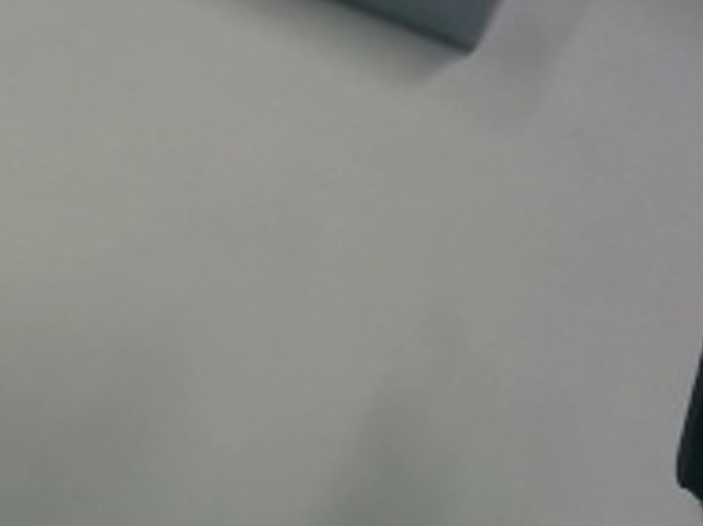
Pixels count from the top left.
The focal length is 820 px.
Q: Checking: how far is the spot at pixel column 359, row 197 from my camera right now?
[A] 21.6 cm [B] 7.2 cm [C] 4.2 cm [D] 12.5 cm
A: A
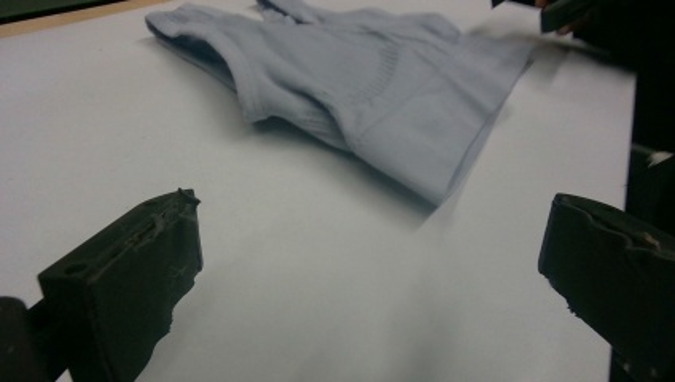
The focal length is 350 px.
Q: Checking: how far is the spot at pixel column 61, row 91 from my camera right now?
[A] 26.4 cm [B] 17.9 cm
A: A
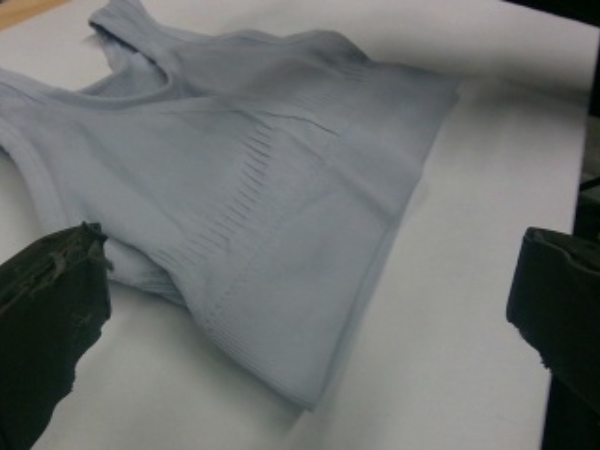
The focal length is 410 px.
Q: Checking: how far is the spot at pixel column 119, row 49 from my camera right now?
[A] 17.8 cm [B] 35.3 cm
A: B
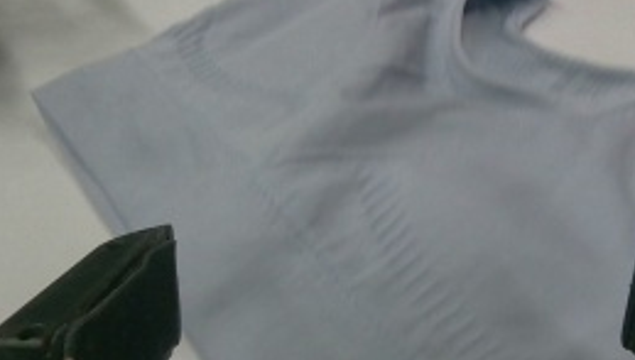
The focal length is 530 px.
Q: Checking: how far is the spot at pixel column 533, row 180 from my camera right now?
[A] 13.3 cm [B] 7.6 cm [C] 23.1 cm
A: C
